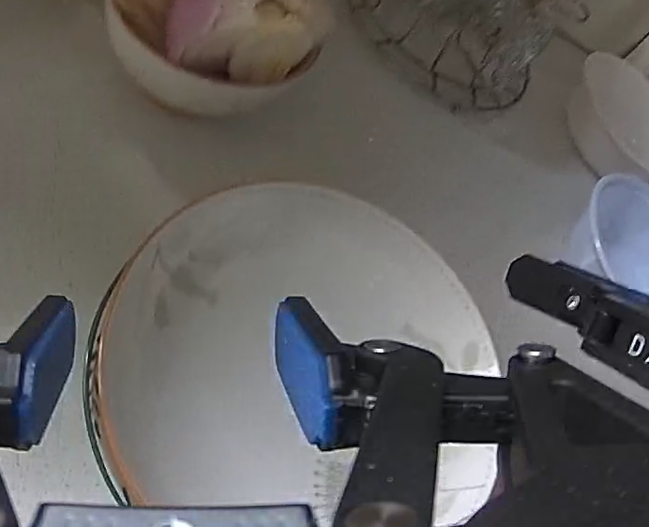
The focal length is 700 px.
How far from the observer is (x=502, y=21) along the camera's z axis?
42.1cm

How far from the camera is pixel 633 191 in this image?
1.552 ft

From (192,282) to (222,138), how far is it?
0.100 m

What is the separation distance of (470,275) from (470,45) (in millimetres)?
153

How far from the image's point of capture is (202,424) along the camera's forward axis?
299mm

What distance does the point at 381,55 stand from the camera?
0.474 meters

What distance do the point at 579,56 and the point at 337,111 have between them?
0.310 meters

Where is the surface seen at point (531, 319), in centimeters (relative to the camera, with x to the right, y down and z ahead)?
(13.1, 3.8, 43.0)

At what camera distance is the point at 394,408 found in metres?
0.093

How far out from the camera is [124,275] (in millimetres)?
284

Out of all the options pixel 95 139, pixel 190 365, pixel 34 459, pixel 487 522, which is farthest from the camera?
pixel 95 139

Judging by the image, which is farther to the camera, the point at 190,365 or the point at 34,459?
the point at 190,365

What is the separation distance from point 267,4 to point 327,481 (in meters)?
0.221

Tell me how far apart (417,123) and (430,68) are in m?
0.044

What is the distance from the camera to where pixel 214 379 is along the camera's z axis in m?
0.310

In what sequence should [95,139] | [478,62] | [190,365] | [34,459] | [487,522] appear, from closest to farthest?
1. [487,522]
2. [34,459]
3. [190,365]
4. [95,139]
5. [478,62]

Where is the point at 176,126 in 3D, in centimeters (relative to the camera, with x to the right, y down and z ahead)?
(-8.0, -7.5, 37.0)

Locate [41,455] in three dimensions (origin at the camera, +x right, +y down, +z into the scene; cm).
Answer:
(-11.2, 8.3, 26.7)

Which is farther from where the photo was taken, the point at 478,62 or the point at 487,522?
the point at 478,62

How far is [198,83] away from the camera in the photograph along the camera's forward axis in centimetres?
30.8

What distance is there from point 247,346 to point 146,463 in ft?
0.244

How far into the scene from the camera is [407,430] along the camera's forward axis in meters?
0.087

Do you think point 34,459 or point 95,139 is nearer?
point 34,459
